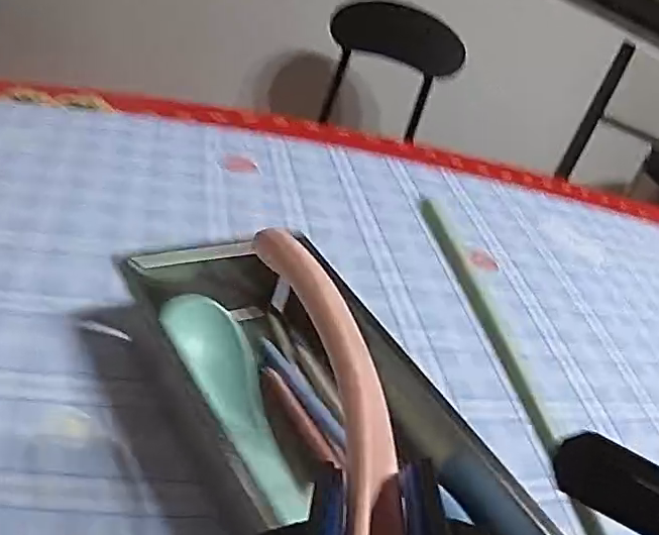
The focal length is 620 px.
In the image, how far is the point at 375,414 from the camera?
12.1 centimetres

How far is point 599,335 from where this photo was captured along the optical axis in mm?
397

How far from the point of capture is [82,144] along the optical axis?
0.400m

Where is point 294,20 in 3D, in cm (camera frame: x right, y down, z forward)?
(-7.5, -49.4, 117.6)

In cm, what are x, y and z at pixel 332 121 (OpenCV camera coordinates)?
(0.4, -30.4, 127.4)

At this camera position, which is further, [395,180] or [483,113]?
[483,113]

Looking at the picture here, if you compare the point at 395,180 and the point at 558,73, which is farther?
the point at 558,73

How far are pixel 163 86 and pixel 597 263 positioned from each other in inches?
38.19

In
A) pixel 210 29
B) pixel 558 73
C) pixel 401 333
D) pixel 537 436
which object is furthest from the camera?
pixel 558 73

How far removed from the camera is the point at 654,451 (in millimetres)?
312

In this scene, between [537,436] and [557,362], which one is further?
[557,362]

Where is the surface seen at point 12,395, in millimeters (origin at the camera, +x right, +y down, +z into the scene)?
(-130, 49, 227)

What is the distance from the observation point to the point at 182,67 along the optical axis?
1.181 m

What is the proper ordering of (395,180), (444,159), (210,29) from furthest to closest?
(210,29)
(444,159)
(395,180)

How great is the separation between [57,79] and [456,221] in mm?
978

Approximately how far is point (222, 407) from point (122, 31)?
107.5cm

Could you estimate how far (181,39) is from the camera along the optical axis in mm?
1148

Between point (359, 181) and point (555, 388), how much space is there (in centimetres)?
21.9

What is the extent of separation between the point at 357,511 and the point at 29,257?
9.85 inches

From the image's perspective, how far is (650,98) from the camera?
143.9 centimetres

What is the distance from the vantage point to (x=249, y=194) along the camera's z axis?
1.334ft

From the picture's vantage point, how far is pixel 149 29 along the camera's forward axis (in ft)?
3.672

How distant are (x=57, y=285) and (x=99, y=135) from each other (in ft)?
0.551
